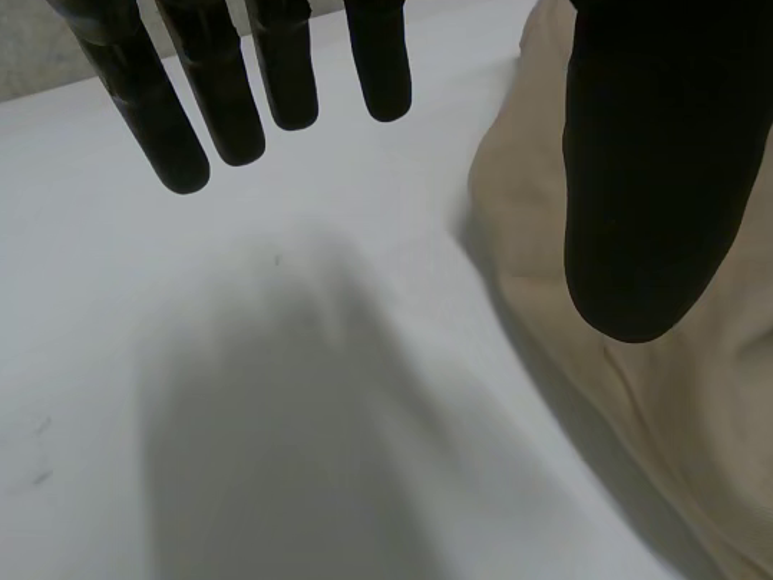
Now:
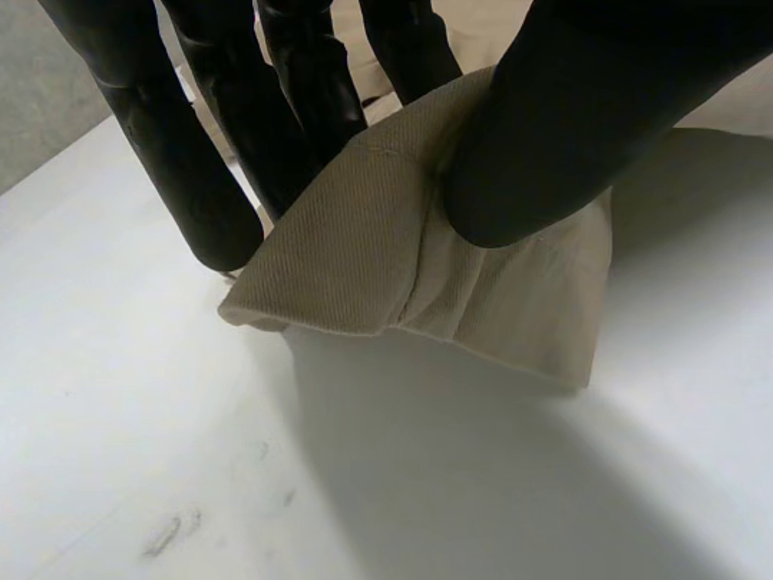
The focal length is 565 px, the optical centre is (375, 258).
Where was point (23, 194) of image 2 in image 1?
out of view
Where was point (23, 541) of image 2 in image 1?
out of view
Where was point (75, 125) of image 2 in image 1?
[45, 77]
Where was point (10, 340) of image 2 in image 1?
out of view
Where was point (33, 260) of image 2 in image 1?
out of view
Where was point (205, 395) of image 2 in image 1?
[19, 355]
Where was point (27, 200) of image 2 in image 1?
out of view
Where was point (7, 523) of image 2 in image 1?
out of view
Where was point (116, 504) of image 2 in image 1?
out of view
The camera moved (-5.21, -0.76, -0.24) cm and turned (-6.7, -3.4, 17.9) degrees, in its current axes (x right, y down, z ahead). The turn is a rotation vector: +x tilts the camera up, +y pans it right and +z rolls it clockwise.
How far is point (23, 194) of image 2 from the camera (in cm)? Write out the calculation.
Same point in image 1: out of view, so can't triangulate
Depth by eye ~ 60.0 cm
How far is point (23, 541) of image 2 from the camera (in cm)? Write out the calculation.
Same point in image 1: out of view, so can't triangulate
Depth by eye ~ 27.9 cm
